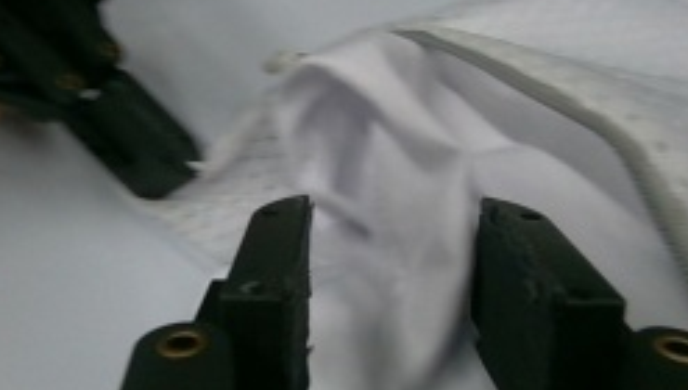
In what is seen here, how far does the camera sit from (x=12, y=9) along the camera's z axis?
0.17 meters

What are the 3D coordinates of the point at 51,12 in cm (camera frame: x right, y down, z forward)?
(-8.8, -5.5, 18.1)

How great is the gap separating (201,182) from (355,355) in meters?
0.08

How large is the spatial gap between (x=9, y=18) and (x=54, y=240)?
74 mm

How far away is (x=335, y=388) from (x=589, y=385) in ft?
0.32

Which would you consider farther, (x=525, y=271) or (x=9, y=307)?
(x=9, y=307)

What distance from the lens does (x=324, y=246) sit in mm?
177

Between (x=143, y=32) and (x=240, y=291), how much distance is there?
9.19 inches

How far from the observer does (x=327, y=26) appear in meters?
0.27

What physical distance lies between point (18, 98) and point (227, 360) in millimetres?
143

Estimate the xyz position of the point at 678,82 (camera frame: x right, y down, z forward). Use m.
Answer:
(0.121, -0.041, 0.221)

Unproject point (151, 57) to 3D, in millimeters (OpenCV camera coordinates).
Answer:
(-84, -60, 263)

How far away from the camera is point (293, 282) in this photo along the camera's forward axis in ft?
0.25

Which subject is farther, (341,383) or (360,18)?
(360,18)

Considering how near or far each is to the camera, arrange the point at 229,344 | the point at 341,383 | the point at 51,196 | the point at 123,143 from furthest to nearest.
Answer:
the point at 51,196, the point at 123,143, the point at 341,383, the point at 229,344

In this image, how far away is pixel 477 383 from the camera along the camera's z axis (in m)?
0.14

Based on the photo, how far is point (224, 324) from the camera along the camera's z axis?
0.236ft

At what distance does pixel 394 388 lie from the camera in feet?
0.51

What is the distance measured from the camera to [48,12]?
0.593 ft

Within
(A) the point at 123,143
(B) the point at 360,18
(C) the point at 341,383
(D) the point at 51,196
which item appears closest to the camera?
(C) the point at 341,383

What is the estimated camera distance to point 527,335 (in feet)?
0.26

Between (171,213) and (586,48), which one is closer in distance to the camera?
(171,213)
